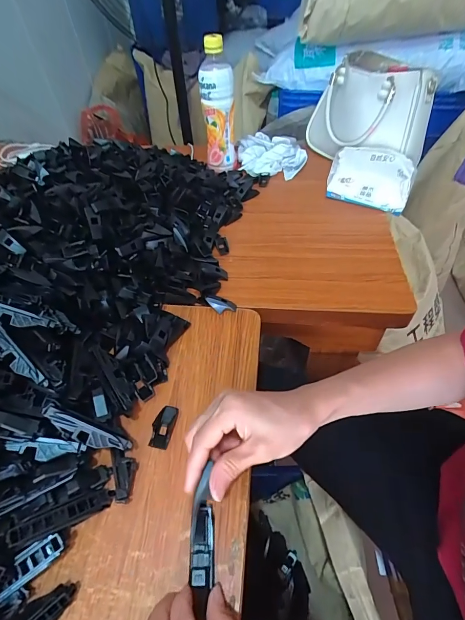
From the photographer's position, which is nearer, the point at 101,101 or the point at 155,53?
the point at 155,53

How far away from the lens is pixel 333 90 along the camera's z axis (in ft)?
1.960

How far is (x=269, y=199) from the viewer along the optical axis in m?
0.603

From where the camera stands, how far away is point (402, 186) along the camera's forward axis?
539 millimetres

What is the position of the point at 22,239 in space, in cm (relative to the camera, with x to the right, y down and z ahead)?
(-27.0, -9.1, 42.9)

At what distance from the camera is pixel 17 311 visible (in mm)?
342

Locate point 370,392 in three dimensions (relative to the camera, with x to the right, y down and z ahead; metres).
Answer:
(0.125, 0.075, 0.304)

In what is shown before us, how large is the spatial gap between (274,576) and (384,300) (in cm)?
52.0

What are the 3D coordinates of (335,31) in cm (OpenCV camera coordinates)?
(25.0, -67.5, 80.8)

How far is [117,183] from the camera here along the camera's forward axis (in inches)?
19.48

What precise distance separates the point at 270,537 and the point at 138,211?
2.104ft

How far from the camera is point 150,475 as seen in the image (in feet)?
1.026

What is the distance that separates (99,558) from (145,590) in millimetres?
47

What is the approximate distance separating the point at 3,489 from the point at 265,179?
60.8 cm

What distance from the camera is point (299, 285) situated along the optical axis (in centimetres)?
46.8

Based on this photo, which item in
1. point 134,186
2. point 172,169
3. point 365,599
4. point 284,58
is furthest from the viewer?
point 284,58

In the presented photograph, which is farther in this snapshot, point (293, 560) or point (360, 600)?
point (293, 560)

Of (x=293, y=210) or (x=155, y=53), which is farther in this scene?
(x=155, y=53)

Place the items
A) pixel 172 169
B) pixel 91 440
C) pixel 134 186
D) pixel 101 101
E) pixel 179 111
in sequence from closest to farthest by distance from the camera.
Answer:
pixel 91 440 < pixel 134 186 < pixel 172 169 < pixel 179 111 < pixel 101 101

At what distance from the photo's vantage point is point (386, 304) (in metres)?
0.432

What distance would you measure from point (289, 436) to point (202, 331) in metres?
0.189

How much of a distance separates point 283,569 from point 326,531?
0.638 feet

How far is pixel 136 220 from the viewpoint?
1.527 feet
